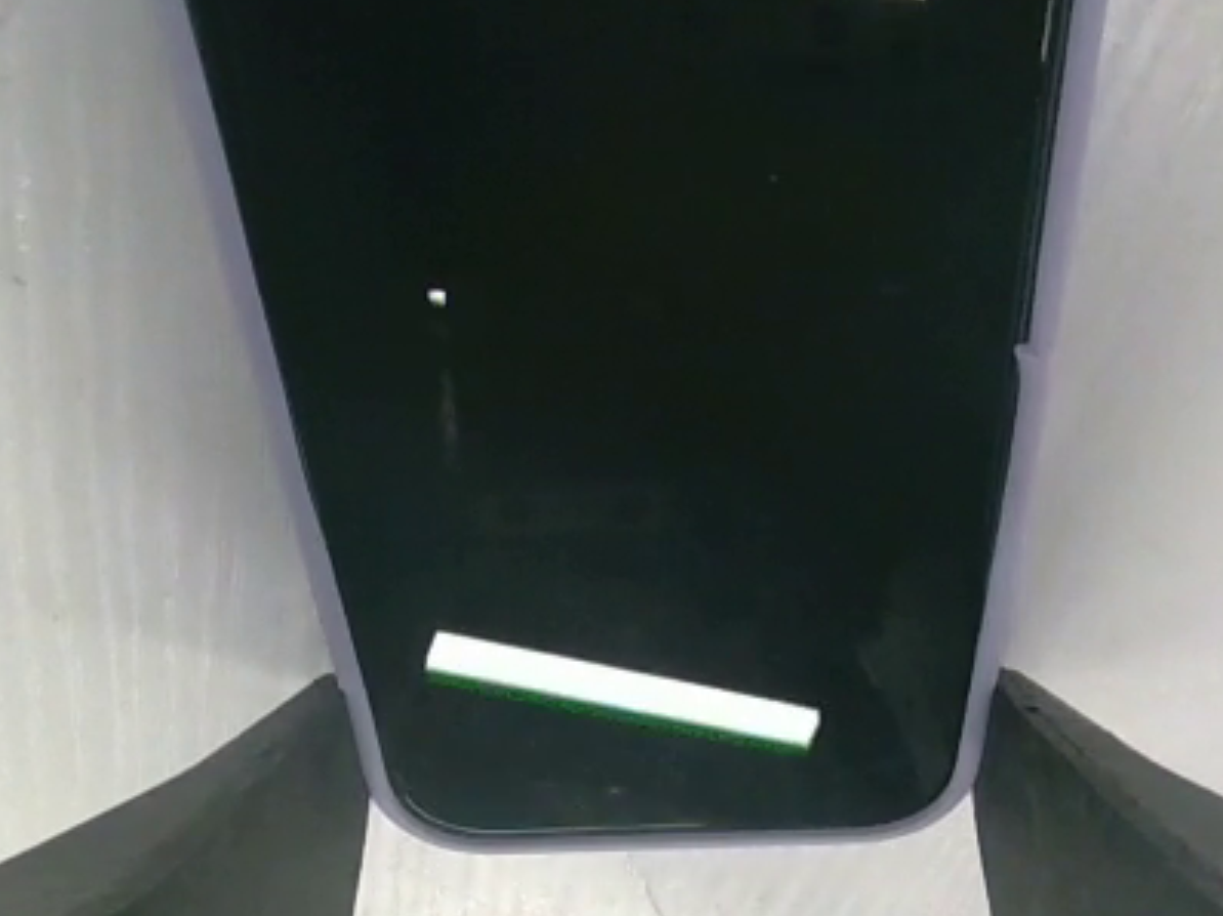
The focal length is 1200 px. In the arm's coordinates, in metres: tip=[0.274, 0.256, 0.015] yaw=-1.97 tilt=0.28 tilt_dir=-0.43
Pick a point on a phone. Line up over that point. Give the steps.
Phone: at (652, 127)
Spot straight below the gripper: (674, 698)
Error right in the picture ~ -0.001 m
Error up in the picture ~ 0.071 m
Picture right, in the arm's axes = (cos(yaw), sin(yaw)) = (cos(-1.97), sin(-1.97)) = (-0.389, -0.921)
Picture up, in the arm's axes = (-sin(yaw), cos(yaw)) = (0.921, -0.389)
Move = error right * picture right + error up * picture up = -0.001 * (-0.389, -0.921) + 0.071 * (0.921, -0.389) = (0.066, -0.027) m
New position = tip + move = (0.274, 0.256) + (0.066, -0.027) = (0.340, 0.229) m
Length of the move = sqrt(0.066**2 + (-0.027)**2) = 0.071 m
Already lined up (within 0.02 m)? 0.071 >= 0.02, so no
